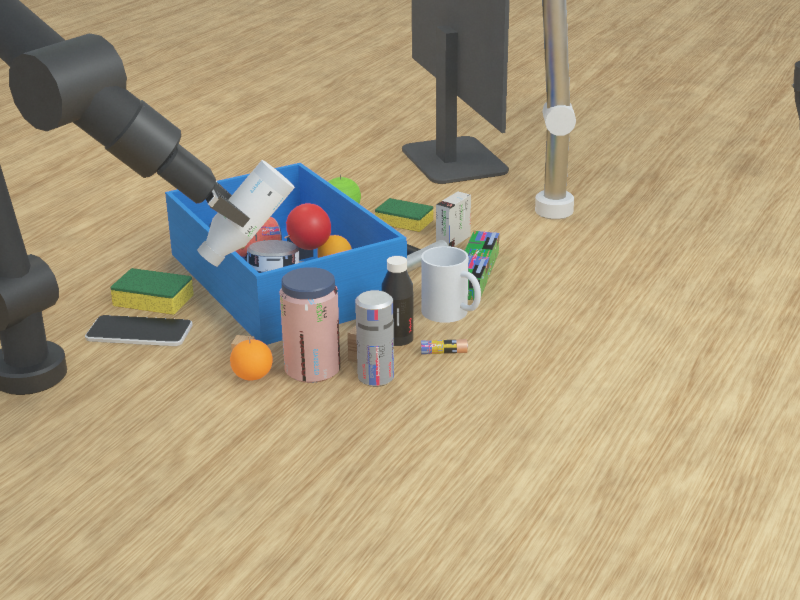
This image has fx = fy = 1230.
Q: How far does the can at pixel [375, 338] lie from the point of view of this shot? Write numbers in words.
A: One hundred seventy-three centimetres.
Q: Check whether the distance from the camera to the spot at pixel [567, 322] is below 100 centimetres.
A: No.
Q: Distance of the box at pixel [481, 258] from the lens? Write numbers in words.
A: Two hundred six centimetres.
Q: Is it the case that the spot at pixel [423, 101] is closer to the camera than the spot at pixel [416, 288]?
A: No.
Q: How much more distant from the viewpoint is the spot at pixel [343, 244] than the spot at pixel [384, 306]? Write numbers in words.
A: Thirty centimetres.
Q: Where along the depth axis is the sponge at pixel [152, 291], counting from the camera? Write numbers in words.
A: One hundred ninety-seven centimetres.
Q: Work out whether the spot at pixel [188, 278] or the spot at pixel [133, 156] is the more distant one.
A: The spot at pixel [188, 278].
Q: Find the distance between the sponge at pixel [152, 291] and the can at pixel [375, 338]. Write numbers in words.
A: Forty-four centimetres.
